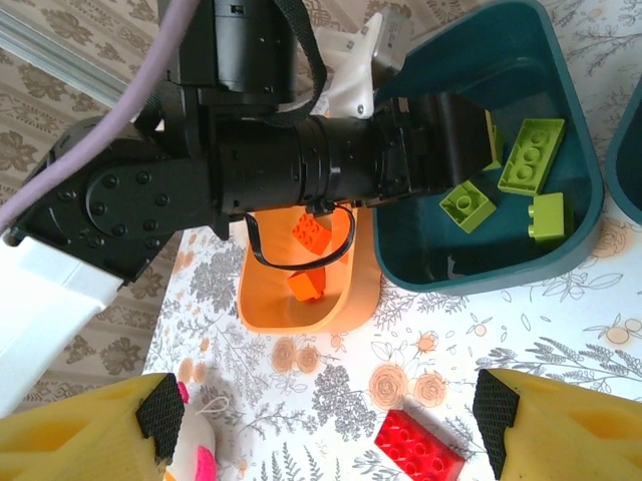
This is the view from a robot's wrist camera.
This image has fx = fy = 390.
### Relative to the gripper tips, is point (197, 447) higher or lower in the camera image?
lower

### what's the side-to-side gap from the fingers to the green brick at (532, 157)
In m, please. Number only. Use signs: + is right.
+0.170

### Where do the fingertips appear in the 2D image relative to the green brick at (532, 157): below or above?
below

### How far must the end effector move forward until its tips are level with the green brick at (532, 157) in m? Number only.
0.244

